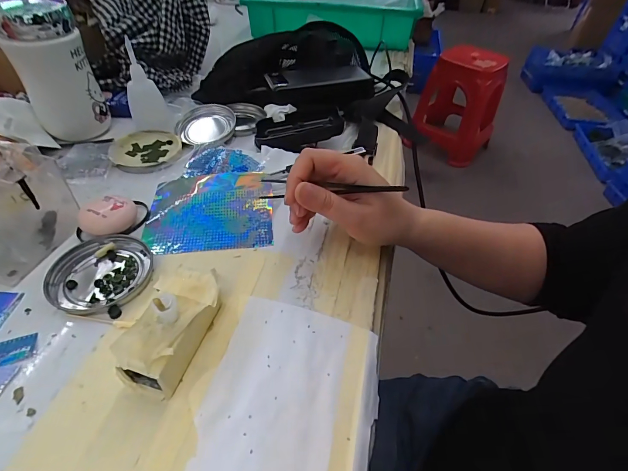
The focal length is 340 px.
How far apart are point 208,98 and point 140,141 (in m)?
0.113

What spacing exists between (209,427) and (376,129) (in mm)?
367

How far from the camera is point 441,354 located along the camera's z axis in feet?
3.587

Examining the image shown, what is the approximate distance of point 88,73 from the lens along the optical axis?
1.312ft

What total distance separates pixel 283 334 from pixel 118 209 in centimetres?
19.5

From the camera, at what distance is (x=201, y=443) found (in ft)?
0.678

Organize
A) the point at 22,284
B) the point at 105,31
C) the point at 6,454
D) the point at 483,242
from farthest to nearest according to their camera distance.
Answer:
the point at 105,31 > the point at 483,242 > the point at 22,284 > the point at 6,454

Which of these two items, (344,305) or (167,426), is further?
(344,305)

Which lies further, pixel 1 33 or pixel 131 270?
pixel 1 33

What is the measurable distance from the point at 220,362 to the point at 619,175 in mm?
2098

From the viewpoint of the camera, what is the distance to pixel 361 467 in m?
0.206

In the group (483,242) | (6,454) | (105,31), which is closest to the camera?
(6,454)

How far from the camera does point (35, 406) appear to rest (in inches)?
8.57

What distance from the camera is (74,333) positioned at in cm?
25.3

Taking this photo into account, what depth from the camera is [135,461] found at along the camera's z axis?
19.9 cm

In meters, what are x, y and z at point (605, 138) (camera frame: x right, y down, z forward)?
(1.655, -0.552, 1.938)

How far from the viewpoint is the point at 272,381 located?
234 millimetres

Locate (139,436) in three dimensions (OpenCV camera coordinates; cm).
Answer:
(-10.6, 12.2, 20.8)

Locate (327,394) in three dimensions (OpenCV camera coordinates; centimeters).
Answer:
(0.9, 10.7, 22.9)

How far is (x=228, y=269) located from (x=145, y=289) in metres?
0.068

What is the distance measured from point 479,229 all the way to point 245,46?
0.459 meters

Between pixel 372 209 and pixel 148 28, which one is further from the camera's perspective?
pixel 148 28

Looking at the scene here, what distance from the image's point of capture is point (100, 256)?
0.989 feet
